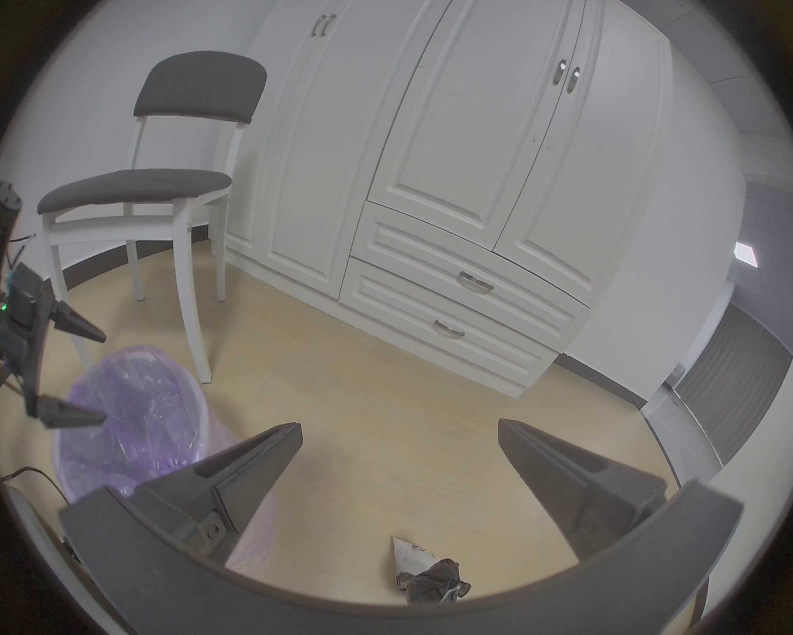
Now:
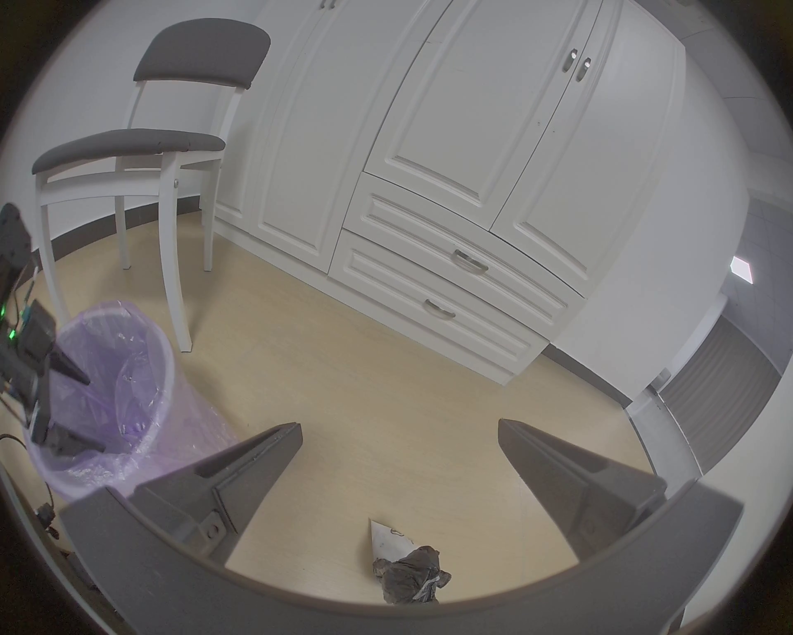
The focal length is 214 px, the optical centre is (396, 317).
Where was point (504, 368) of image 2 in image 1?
[515, 382]
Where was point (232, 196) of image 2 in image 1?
[241, 226]
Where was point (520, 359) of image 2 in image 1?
[531, 372]
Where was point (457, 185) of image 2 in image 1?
[458, 209]
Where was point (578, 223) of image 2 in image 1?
[578, 236]
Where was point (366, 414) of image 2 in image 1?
[383, 436]
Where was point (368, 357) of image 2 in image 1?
[381, 380]
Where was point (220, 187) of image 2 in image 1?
[228, 218]
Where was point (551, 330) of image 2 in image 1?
[559, 342]
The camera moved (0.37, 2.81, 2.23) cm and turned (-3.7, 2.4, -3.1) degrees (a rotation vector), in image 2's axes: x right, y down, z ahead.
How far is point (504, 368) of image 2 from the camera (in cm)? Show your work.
In image 1: (515, 382)
Lens distortion: too large to triangulate
Depth ≈ 74.1 cm
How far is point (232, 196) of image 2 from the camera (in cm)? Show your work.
In image 1: (241, 226)
Lens distortion: too large to triangulate
Depth ≈ 66.4 cm
